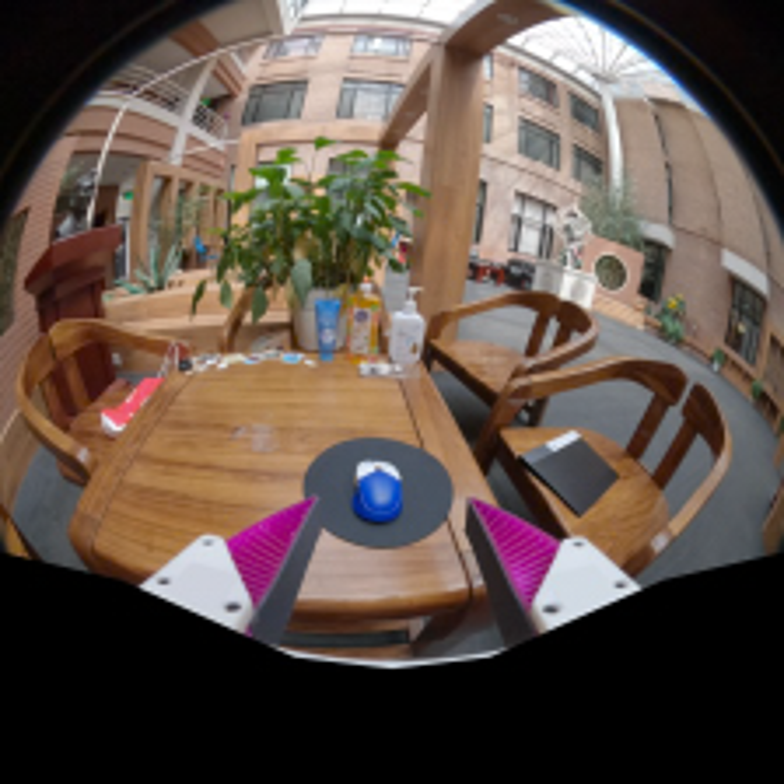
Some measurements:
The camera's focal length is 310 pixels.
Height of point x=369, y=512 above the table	2.1 centimeters
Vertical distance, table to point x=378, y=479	4.2 centimeters
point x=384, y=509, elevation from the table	2.6 centimeters
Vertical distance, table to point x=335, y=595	0.0 centimeters
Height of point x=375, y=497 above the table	3.5 centimeters
